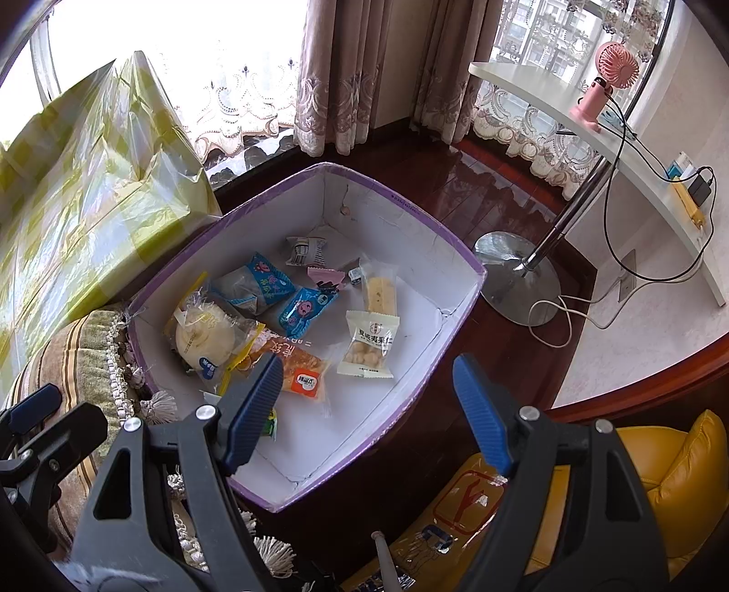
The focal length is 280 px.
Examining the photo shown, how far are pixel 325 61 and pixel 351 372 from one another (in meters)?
0.972

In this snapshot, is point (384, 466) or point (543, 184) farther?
point (543, 184)

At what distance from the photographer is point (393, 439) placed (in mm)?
656

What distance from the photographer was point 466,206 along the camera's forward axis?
1290 millimetres

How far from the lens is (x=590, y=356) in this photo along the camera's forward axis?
2.127 ft

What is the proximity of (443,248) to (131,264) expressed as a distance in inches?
13.20

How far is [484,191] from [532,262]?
2.159 feet

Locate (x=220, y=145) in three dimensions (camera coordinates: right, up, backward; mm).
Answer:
(-614, 577, -948)

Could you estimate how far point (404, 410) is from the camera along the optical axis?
0.191 m

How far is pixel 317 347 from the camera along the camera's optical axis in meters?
0.317

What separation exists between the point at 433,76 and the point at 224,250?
1397mm

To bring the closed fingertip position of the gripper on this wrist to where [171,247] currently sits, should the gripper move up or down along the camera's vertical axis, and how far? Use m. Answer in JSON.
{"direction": "up", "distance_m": 0.073}

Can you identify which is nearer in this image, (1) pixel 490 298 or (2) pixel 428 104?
(1) pixel 490 298

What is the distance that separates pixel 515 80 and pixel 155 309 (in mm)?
627

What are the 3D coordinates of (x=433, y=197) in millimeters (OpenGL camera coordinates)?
(312, 416, -1283)

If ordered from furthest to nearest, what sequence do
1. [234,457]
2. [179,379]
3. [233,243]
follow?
[233,243] > [179,379] > [234,457]

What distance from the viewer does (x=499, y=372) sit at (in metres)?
0.770

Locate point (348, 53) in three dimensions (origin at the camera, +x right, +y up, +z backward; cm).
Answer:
(-6.9, 79.2, -72.4)

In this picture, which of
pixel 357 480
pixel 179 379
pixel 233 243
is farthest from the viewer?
pixel 357 480

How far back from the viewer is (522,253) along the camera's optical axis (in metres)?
1.005

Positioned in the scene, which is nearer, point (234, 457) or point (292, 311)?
point (234, 457)

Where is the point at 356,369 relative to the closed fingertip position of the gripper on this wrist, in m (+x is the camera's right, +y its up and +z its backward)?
(-0.015, -0.060, -0.177)

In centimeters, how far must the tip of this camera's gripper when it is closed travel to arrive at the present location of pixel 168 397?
17.5

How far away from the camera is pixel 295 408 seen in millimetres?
282

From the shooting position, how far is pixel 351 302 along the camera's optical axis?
35.7 cm

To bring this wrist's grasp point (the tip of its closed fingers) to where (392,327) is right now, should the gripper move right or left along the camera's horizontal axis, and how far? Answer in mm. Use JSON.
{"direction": "right", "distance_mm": 27}

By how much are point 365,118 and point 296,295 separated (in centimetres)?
104.2
